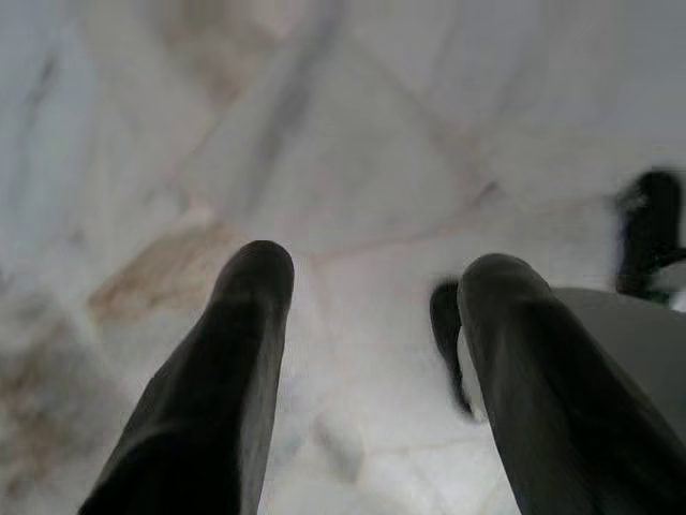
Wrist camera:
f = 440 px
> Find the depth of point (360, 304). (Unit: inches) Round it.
approx. 25 inches
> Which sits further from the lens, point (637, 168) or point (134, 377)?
point (134, 377)
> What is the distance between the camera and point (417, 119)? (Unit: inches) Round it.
approx. 23 inches
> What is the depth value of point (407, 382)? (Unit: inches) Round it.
approx. 25 inches
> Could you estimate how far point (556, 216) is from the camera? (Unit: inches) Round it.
approx. 23 inches
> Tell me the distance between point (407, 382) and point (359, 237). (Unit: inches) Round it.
approx. 9 inches
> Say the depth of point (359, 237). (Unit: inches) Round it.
approx. 25 inches
